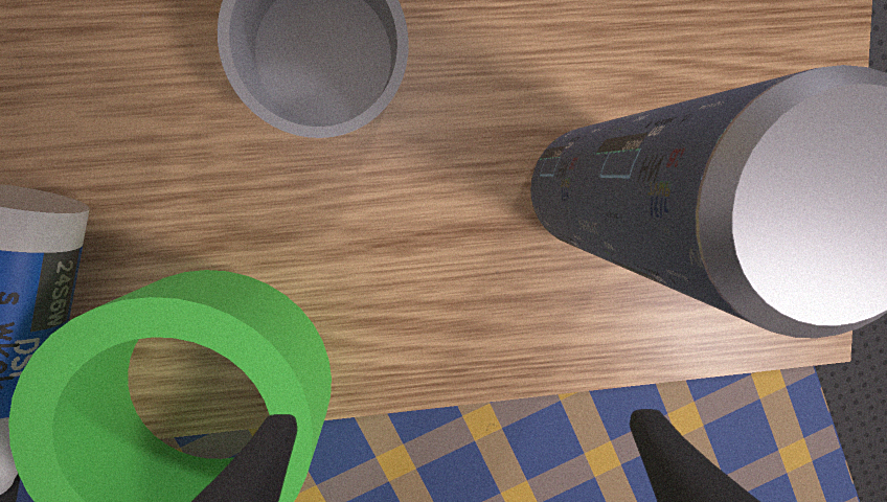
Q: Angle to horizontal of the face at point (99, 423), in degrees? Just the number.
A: 90
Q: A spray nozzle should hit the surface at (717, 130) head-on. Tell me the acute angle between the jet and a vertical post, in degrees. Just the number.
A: 90
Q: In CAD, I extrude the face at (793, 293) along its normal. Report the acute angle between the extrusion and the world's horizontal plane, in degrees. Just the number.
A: 90
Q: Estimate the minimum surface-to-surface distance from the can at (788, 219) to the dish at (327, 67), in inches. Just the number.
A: 2.6
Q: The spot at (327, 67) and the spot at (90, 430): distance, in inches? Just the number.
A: 6.8
